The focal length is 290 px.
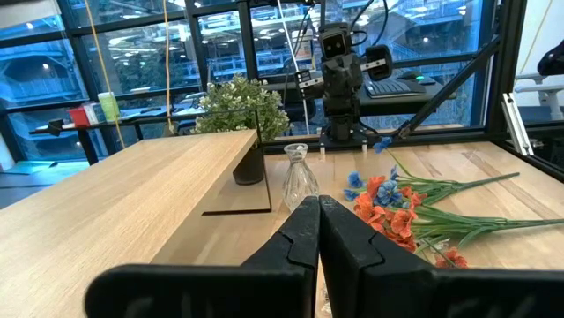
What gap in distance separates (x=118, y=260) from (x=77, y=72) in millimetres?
3898

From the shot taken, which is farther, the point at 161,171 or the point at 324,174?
the point at 324,174

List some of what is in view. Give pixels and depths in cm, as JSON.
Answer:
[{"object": "vase", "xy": [300, 179], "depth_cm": 45.9}]

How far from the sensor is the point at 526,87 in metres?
1.811

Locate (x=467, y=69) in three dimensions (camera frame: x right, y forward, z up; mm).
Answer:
(414, 640, 209)

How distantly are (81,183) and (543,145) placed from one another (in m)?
0.904

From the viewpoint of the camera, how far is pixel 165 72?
10.008 feet

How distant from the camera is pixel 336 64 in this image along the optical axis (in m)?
0.537

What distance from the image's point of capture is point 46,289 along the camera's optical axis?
157 mm

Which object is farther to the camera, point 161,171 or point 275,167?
point 275,167

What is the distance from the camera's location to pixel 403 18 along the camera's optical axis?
8.306ft

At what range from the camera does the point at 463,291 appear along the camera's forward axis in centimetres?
3.5

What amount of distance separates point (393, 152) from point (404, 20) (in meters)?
2.363

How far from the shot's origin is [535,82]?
6.066 feet

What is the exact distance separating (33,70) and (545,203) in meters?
4.444

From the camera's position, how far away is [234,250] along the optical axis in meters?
0.412

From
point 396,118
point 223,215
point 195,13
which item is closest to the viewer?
point 223,215

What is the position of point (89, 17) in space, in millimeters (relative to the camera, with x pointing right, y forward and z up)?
(-2022, 2925, 1498)
